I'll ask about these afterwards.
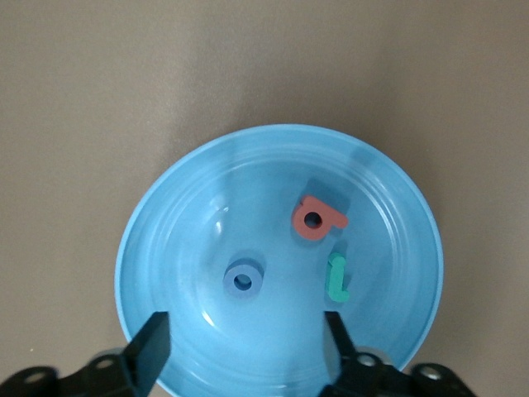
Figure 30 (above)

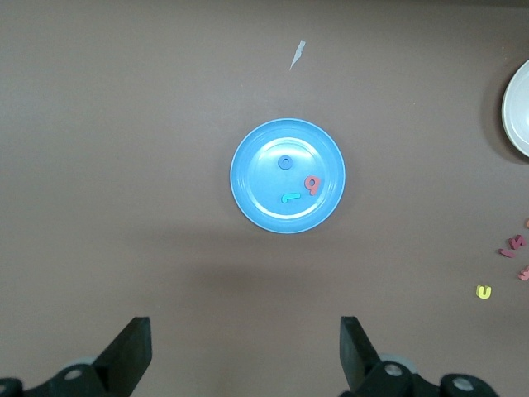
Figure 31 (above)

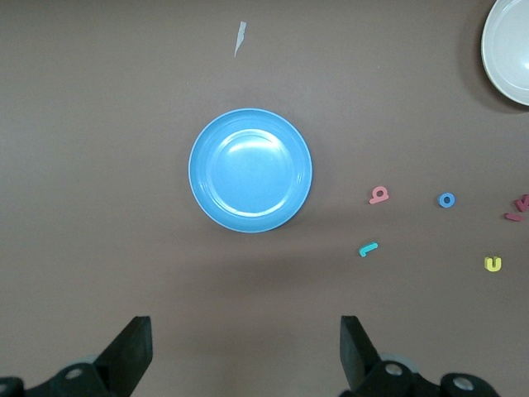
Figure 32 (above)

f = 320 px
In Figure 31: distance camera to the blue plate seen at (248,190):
56.8 cm
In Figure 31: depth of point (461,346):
62.5 cm
